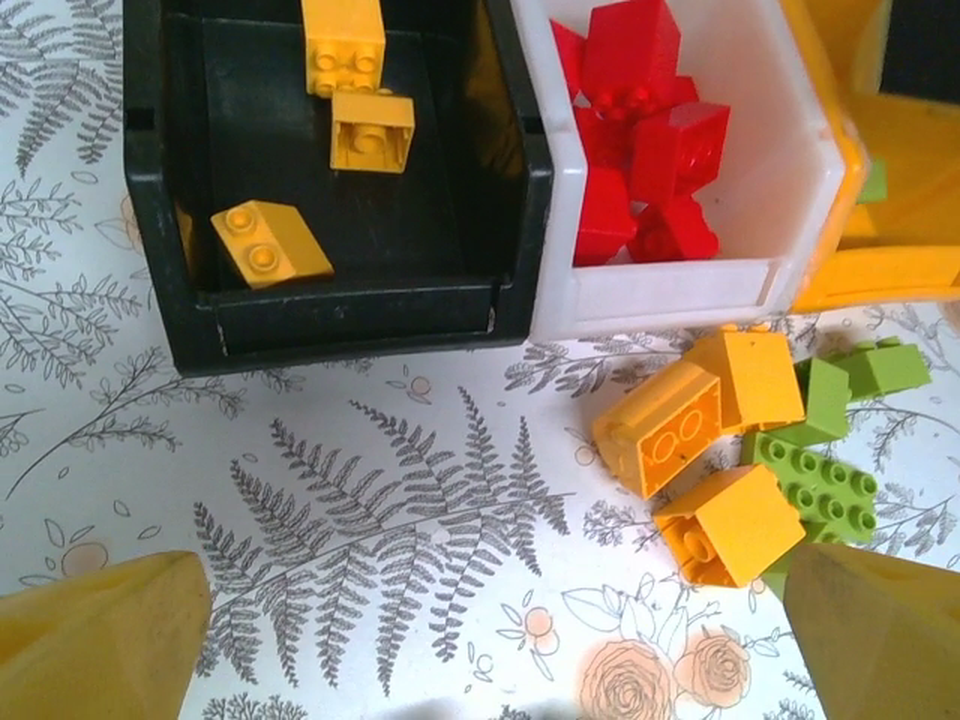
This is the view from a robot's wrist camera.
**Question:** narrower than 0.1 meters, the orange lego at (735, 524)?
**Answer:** yes

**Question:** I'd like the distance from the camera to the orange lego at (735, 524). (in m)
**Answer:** 0.216 meters

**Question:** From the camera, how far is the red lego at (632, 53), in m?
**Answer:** 0.245 meters

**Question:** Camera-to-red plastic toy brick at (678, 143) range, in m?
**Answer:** 0.229 meters

